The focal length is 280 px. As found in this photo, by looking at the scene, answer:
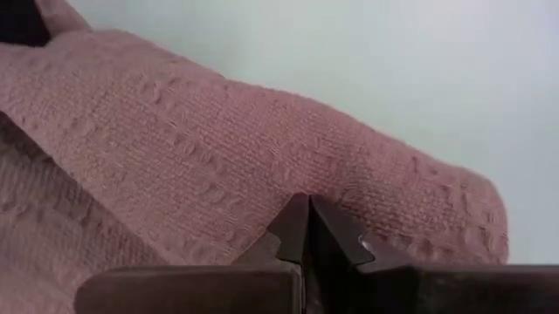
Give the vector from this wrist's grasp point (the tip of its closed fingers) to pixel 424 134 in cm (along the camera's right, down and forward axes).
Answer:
(7.3, -3.4, 5.5)

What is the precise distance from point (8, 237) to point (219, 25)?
0.147m

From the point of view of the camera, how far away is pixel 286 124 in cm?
9.9

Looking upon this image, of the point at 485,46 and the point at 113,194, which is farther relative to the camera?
the point at 485,46

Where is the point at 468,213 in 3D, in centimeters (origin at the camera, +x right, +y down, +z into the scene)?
(5.8, 1.7, 8.8)

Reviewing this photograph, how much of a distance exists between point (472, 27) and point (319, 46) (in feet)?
0.358

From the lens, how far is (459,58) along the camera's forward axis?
0.597 ft

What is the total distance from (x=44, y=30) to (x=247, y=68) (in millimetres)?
92

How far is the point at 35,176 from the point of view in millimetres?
118

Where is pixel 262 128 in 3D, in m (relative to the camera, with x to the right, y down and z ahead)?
(-0.007, -0.011, 0.098)

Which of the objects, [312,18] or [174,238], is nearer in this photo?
[174,238]

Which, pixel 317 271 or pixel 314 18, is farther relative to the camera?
pixel 314 18

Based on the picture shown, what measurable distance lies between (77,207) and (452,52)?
8.93 inches

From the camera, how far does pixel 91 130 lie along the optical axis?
0.099 meters

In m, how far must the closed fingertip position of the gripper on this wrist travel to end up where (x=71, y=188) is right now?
0.100

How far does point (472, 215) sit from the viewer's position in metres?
0.088

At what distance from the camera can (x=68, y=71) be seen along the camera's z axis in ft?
0.343

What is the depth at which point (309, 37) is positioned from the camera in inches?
6.93

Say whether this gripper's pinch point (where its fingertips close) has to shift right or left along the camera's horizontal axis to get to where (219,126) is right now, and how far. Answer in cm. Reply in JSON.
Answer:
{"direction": "left", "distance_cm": 3.2}

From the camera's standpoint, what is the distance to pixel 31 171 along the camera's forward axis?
0.387 ft

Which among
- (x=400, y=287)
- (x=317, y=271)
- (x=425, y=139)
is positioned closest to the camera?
(x=400, y=287)

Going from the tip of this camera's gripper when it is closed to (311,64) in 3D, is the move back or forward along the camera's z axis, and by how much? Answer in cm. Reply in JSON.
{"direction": "forward", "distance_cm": 6.1}

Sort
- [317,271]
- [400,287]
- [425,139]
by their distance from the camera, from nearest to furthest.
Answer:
[400,287]
[317,271]
[425,139]

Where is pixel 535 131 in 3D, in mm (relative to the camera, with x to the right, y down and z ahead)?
(156, -18, 172)

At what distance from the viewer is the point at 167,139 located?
0.319 feet

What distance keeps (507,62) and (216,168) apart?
0.670 ft

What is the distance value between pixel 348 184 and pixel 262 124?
3.6 cm
